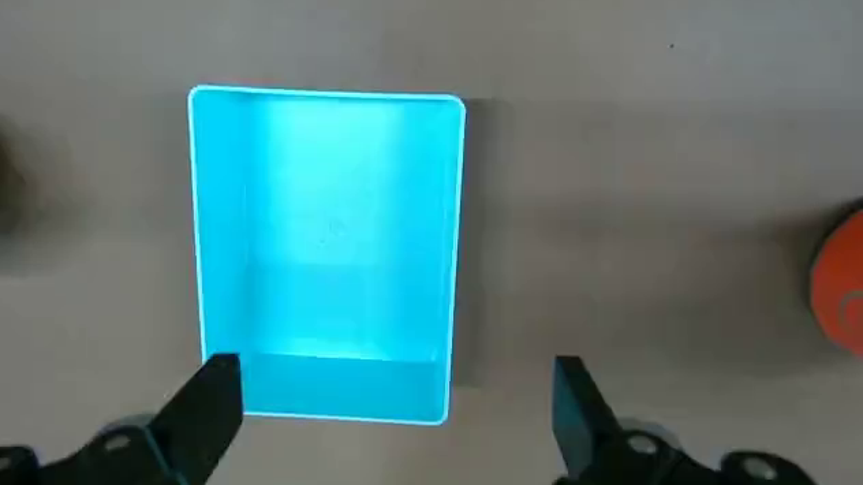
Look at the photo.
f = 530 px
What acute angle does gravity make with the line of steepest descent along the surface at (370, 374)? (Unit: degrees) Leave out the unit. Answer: 5
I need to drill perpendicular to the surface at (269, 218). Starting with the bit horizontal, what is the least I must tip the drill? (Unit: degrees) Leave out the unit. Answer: 89
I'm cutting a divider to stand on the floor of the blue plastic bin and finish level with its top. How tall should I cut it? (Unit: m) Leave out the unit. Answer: 0.096
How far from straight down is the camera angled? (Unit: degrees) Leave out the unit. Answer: 17
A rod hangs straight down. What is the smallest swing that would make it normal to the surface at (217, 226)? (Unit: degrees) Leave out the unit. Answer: 85
